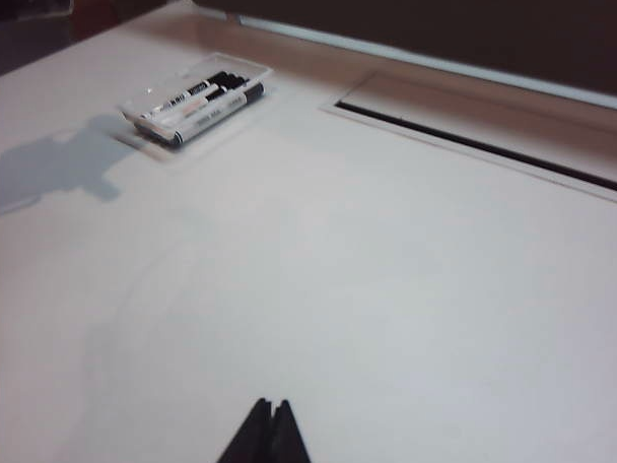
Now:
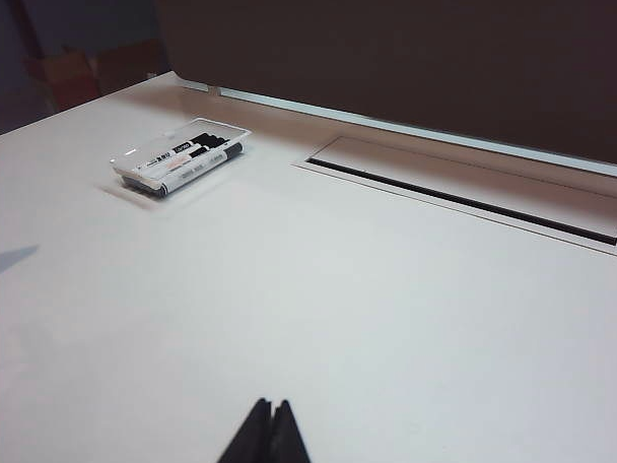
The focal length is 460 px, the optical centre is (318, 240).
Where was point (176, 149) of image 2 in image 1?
[191, 91]
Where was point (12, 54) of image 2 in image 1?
out of view
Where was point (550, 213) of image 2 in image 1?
out of view
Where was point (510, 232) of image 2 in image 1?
[569, 194]
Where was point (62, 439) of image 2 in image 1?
[71, 425]
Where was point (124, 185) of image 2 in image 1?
[136, 132]
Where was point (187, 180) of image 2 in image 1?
[203, 127]
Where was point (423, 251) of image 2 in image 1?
[466, 216]
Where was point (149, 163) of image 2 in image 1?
[162, 108]
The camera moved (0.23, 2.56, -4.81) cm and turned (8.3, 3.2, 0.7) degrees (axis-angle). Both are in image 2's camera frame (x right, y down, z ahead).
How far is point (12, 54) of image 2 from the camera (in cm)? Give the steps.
In image 1: out of view, so can't triangulate
Estimated depth ≈ 257.2 cm
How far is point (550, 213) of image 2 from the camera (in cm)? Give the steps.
In image 1: out of view, so can't triangulate
Estimated depth ≈ 49.2 cm
